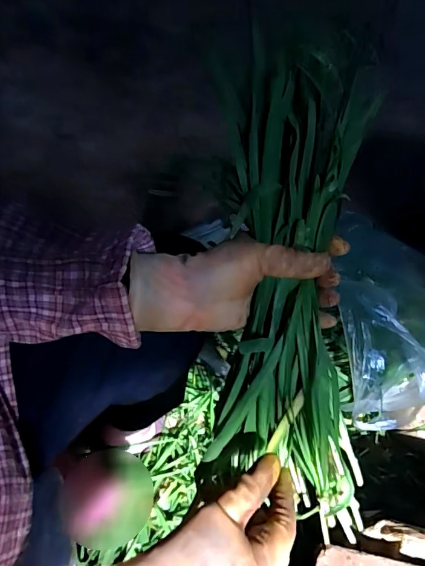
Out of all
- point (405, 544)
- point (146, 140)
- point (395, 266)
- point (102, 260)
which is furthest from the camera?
point (146, 140)

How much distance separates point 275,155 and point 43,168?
41.45 inches

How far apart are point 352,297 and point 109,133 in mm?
926

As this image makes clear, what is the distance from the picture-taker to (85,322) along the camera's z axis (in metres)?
0.316

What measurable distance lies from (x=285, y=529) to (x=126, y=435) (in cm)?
38.8

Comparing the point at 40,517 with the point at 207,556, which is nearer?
the point at 207,556

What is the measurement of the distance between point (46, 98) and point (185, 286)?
125.7 centimetres

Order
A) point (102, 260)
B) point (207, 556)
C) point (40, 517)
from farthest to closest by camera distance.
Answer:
1. point (40, 517)
2. point (102, 260)
3. point (207, 556)

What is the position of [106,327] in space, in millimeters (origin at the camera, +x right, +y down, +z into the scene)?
(-84, 35, 320)

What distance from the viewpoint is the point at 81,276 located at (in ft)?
1.057

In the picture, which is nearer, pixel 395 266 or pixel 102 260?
pixel 102 260

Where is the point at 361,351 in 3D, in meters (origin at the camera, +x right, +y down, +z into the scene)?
(0.236, 0.109, 0.642)

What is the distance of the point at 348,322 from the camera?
0.653 m

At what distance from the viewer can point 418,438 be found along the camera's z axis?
0.769 m

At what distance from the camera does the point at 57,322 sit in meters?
0.325

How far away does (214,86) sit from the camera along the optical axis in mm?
1323

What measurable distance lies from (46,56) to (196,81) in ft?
1.706

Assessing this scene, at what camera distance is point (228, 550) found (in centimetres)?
26.4

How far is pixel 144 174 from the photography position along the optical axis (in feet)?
3.777

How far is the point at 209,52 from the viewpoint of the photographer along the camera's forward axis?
1.290m

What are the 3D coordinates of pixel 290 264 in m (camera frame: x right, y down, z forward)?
(0.061, -0.014, 0.317)

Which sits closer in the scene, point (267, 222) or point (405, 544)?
point (267, 222)

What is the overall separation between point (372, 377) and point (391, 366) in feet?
0.117
